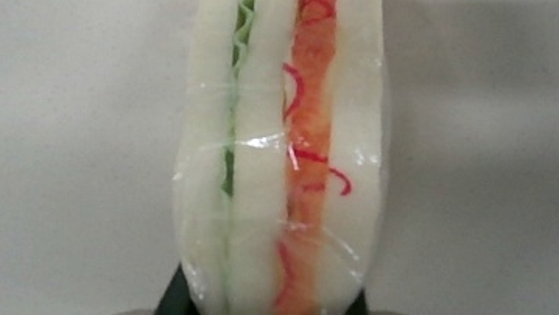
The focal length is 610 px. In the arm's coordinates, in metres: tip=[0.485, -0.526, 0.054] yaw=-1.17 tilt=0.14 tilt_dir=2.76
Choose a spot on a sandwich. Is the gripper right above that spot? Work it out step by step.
Sandwich: pixel (285, 127)
Spot straight below the gripper: (274, 282)
Gap right in the picture ~ 0.007 m
Gap up in the picture ~ 0.050 m
Picture right, in the arm's axes = (cos(yaw), sin(yaw)) = (cos(-1.17), sin(-1.17)) = (0.390, -0.921)
Picture up, in the arm's axes = (-sin(yaw), cos(yaw)) = (0.921, 0.390)
Move = gap right * picture right + gap up * picture up = 0.007 * (0.390, -0.921) + 0.050 * (0.921, 0.390) = (0.049, 0.013) m
New position = tip + move = (0.485, -0.526) + (0.049, 0.013) = (0.534, -0.513) m
Distance to move = sqrt(0.049**2 + 0.013**2) = 0.051 m
Lined up (within 0.02 m)? 0.051 >= 0.02, so no
